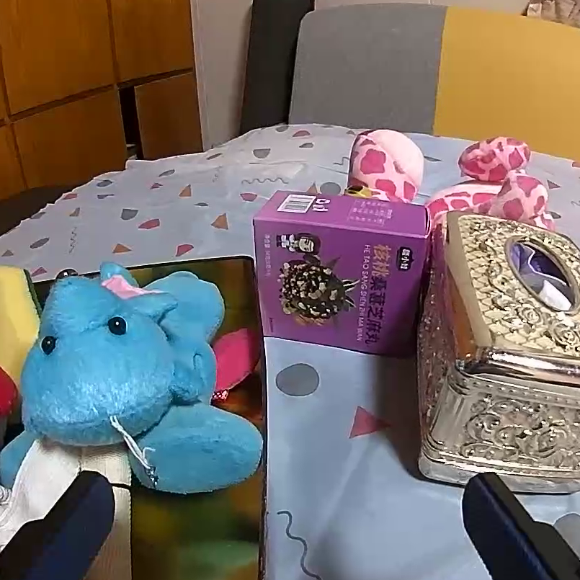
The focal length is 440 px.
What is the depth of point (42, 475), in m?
0.183
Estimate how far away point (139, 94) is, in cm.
112.4
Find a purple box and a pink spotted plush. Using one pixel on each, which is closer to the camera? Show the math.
Purple box: pixel (338, 262), depth ≈ 29.0 cm
Pink spotted plush: pixel (387, 161), depth ≈ 35.5 cm
Compare the depths: 29.0 < 35.5
Closer: purple box
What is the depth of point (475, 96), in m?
0.787
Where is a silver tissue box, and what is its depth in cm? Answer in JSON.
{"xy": [534, 380], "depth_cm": 17.7}
